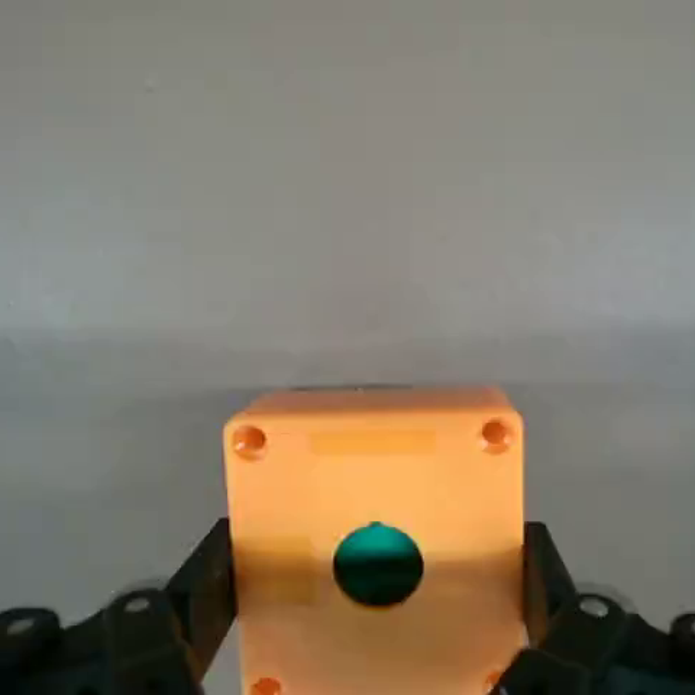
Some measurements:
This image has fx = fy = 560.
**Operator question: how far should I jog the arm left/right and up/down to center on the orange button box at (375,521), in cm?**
Left by 0.1 centimetres and up by 1.4 centimetres.

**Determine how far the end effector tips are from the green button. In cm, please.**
About 1.9 centimetres.

